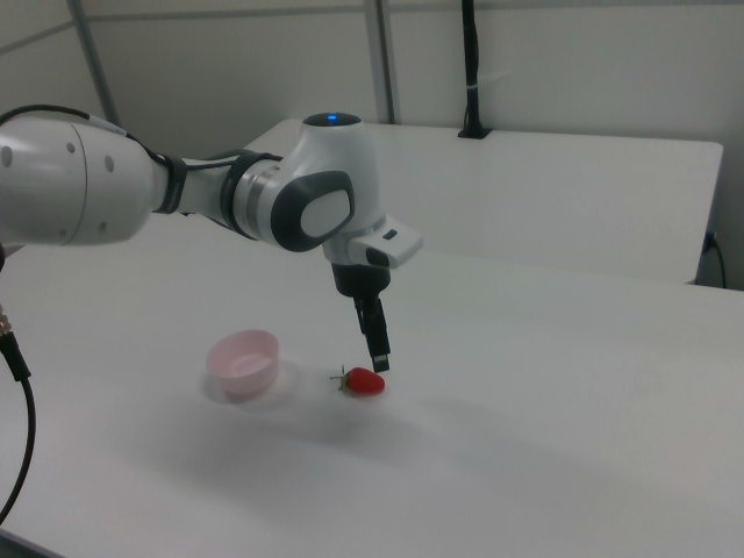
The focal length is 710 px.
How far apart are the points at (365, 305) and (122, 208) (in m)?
0.377
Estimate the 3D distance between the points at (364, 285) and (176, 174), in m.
0.270
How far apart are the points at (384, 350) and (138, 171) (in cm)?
40.9
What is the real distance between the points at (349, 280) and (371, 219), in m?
0.090
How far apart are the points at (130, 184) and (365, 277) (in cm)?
35.3
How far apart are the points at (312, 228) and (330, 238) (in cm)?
8.7
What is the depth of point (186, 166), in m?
0.794
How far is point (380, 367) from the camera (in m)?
0.950
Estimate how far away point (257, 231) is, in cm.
79.8
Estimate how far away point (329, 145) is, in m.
0.796
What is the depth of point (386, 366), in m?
0.949
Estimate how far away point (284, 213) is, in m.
0.764
